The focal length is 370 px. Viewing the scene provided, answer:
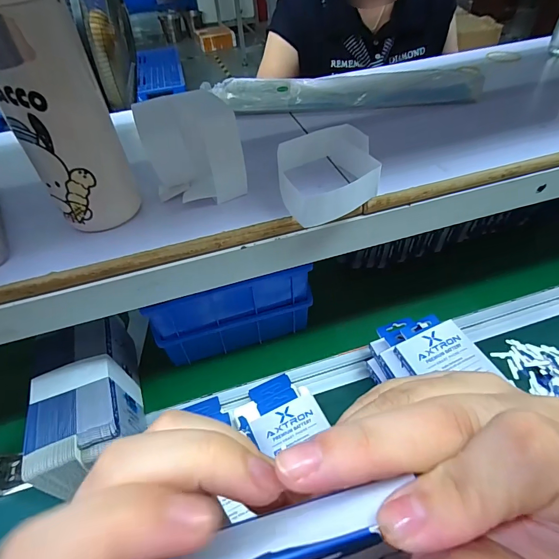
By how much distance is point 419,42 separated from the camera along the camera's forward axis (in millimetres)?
840

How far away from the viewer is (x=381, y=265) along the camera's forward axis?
0.567 meters

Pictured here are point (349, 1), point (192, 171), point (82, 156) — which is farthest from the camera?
point (349, 1)

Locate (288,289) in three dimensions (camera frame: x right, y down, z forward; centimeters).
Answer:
(1.1, 1.3, 44.5)

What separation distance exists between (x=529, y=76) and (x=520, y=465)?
66.4 centimetres

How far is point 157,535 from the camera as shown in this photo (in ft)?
0.258

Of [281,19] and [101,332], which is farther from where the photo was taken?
[281,19]

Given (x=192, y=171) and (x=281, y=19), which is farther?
(x=281, y=19)

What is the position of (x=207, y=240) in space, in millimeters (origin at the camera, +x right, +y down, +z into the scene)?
(-58, -31, 298)

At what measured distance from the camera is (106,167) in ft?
0.931

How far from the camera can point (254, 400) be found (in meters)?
0.430

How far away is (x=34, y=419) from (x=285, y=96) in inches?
17.38

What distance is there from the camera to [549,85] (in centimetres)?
54.4

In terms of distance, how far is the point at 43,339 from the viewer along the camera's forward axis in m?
0.408

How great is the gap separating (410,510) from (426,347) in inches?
12.83

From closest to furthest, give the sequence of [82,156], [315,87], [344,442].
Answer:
[344,442] → [82,156] → [315,87]

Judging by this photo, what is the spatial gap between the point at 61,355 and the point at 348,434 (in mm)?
392

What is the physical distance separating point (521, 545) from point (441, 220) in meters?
0.301

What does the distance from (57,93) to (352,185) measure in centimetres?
21.0

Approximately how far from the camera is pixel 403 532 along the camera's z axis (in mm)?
91

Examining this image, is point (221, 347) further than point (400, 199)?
Yes

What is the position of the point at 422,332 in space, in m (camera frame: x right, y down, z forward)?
(0.157, 0.058, 0.407)

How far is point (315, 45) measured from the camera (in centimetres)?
80.3
